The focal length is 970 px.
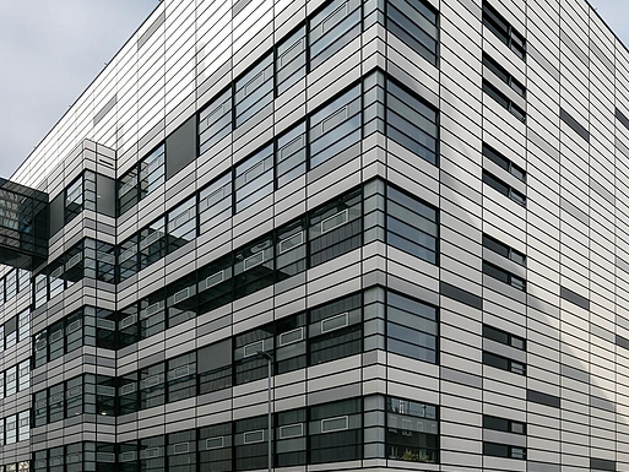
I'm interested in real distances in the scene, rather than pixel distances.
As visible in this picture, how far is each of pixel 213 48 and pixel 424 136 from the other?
51.8 ft

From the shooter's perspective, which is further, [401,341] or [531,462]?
[531,462]

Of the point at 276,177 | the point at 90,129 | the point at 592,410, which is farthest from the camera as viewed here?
the point at 90,129

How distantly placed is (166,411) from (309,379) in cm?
1541

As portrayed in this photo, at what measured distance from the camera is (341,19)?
4240 cm

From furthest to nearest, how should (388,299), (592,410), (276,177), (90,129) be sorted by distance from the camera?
1. (90,129)
2. (592,410)
3. (276,177)
4. (388,299)

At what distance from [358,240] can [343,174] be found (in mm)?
3066

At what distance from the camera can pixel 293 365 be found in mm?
43389

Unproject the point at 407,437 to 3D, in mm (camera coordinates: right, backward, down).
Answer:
(3793, -39567, 8113)

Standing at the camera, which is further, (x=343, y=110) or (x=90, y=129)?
(x=90, y=129)

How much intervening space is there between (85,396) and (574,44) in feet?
123

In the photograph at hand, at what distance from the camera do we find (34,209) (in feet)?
235

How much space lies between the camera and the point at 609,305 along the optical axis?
59.7 m

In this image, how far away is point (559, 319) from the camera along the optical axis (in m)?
52.9

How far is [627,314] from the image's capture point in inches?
2460

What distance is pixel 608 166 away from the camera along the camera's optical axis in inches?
2436

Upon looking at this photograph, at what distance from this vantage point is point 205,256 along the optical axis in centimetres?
5185

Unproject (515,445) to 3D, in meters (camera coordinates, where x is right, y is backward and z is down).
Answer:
(9.75, -47.07, 10.13)

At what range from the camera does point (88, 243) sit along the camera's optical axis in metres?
63.5

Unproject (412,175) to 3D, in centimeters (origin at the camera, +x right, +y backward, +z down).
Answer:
(421, -4122, -258)

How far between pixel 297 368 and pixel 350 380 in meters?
4.22

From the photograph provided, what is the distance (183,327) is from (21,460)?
26140 mm
